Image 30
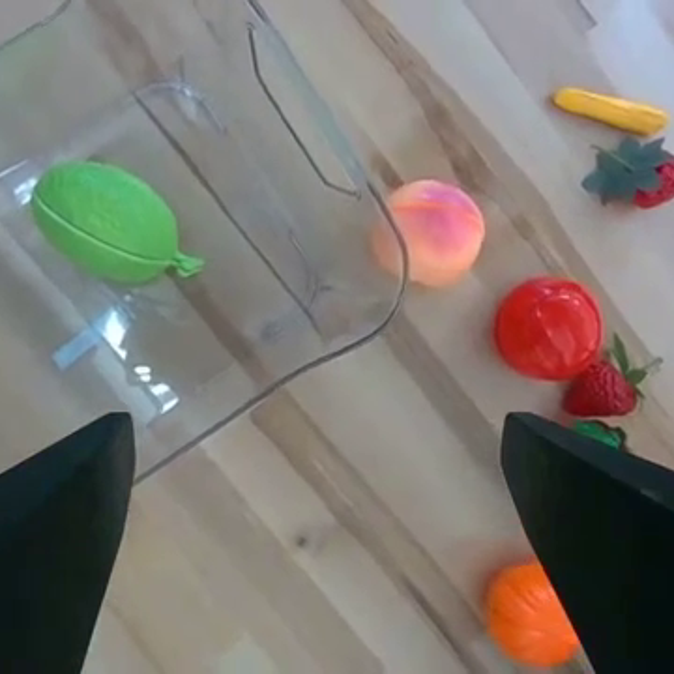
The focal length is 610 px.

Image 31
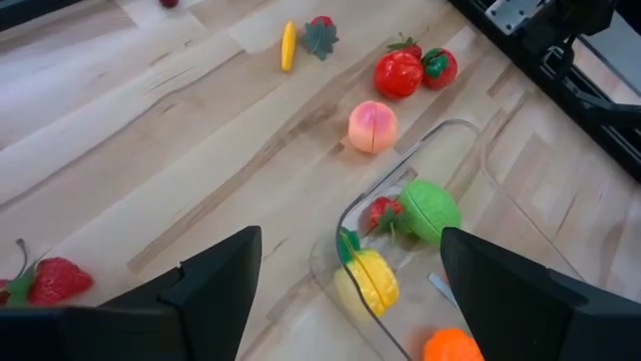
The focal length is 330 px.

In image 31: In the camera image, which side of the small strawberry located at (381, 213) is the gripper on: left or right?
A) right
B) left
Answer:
B
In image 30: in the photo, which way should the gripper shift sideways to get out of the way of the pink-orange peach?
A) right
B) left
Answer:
B
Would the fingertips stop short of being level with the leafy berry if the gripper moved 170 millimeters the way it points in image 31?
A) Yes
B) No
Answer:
A
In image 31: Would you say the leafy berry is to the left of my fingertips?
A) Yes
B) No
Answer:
A
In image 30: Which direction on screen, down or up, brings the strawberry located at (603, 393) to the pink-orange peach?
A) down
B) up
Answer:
B
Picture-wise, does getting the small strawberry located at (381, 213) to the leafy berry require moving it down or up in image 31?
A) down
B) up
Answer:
B
